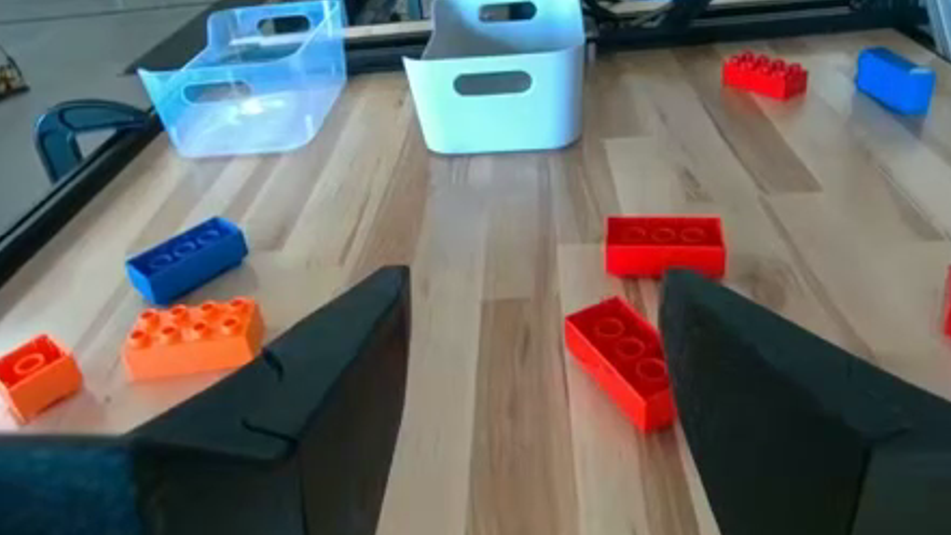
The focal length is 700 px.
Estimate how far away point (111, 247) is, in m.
0.483
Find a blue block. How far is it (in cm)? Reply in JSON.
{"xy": [169, 270], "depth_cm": 41.3}
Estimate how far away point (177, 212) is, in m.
0.517
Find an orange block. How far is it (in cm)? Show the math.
Location: (203, 337)
Endpoints: (124, 347), (261, 329)
Size in pixels = √((261 − 124)² + (347 − 329)²) = 138 px
Real size ≈ 6.8 cm
Distance from the camera = focal length × real size / size in pixels = 700 × 6.8 / 138 = 34.5 cm
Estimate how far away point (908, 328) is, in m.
0.334
